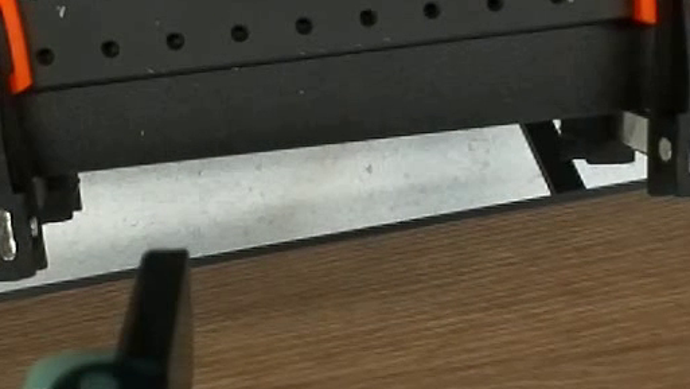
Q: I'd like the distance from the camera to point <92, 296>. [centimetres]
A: 47.7 cm
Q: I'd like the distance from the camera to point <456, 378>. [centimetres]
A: 50.9 cm
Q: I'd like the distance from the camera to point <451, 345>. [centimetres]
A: 50.5 cm
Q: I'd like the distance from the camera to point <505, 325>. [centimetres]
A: 50.6 cm
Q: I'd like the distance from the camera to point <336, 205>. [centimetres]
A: 120.5 cm
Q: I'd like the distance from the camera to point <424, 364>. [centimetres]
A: 50.5 cm
